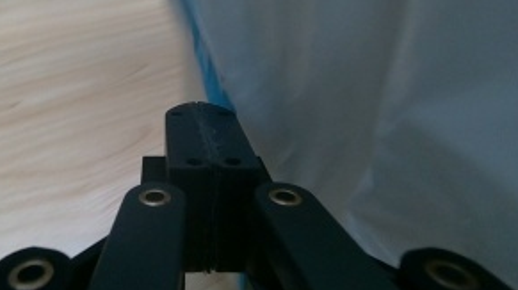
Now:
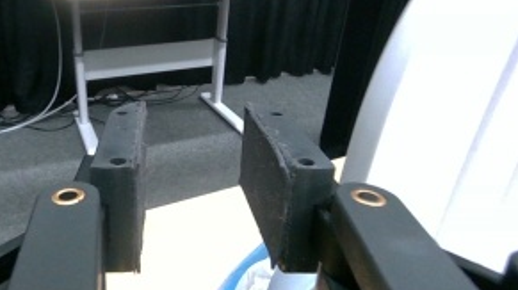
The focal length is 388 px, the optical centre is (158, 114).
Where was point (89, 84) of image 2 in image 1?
out of view
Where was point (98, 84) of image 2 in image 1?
out of view
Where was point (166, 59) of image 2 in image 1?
out of view
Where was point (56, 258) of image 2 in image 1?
on the gripper
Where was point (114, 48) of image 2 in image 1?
out of view
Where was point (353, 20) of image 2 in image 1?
out of view
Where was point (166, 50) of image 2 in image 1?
out of view
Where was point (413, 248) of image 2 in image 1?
on the gripper
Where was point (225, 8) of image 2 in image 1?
out of view
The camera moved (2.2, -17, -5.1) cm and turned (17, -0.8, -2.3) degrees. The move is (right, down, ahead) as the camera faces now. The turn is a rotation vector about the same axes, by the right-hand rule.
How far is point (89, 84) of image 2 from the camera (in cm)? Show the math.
In image 1: out of view, so can't triangulate
Depth by eye ~ 210.7 cm
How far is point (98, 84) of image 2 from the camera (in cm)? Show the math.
In image 1: out of view, so can't triangulate
Depth by eye ~ 212.9 cm
